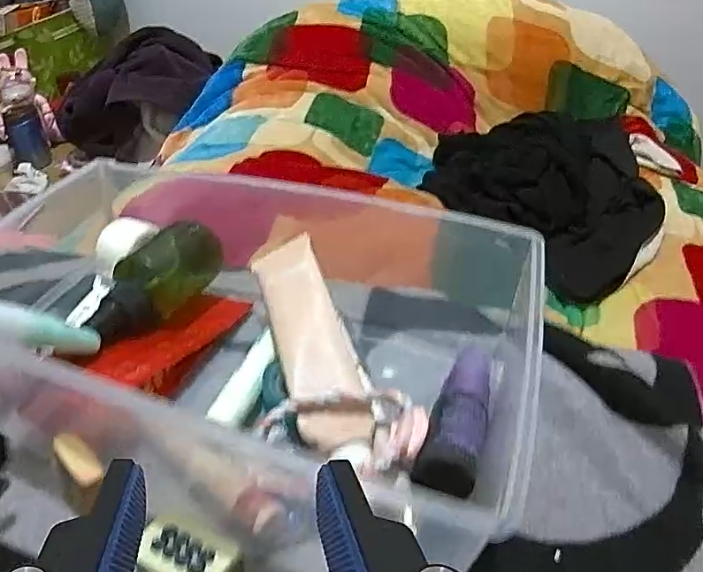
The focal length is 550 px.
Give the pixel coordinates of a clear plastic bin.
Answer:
[524, 393]

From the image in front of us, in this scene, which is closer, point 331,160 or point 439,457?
point 439,457

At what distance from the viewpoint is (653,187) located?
0.583 meters

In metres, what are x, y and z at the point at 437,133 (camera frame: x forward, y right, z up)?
(0.721, 0.122, 0.206)

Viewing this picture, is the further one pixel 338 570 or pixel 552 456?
pixel 552 456

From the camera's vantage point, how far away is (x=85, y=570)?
0.225 ft

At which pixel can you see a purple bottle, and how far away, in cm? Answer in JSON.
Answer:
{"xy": [458, 420], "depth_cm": 19.6}

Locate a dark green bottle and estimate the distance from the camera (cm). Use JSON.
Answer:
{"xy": [166, 269], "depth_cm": 24.9}

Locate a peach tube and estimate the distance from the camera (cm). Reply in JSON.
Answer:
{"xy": [312, 322], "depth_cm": 22.7}

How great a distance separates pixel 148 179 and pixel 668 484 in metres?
0.295

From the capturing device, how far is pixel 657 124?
29.25 inches

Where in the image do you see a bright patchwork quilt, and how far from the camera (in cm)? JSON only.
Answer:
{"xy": [458, 65], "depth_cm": 75.0}

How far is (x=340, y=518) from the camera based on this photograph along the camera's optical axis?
9.4 cm

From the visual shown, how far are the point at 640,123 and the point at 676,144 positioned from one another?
8.9 cm

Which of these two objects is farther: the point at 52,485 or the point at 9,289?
the point at 9,289

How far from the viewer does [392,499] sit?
12.0 centimetres

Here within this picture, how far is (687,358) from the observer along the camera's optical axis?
40.6 centimetres

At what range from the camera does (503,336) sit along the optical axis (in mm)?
259

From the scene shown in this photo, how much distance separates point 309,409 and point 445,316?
97 millimetres

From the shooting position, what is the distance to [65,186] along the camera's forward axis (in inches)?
10.14

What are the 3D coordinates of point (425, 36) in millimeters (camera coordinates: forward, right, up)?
(751, 125, 366)

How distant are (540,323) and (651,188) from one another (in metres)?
0.513
